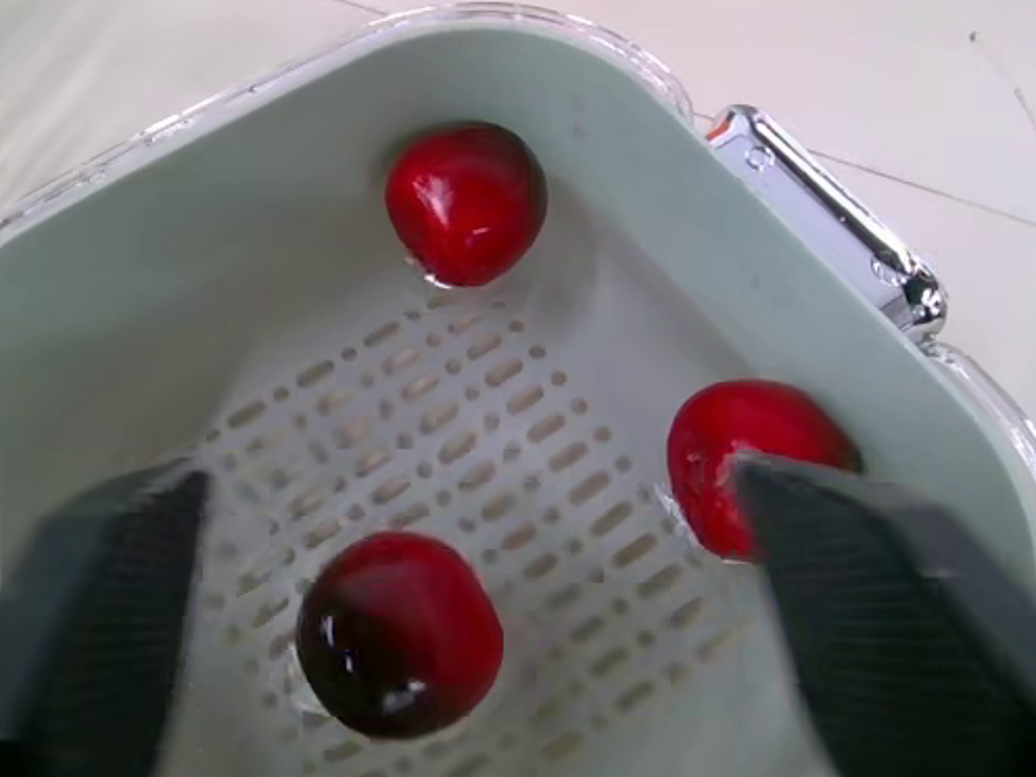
### If the picture were reflected across its vertical centre line, is the colander located at (228,228) then to the right or left of the detached round red cherry located at (466,195)?
right

### If the camera were level and pointing due north, would the colander located at (228,228) be toward the east or west?
west

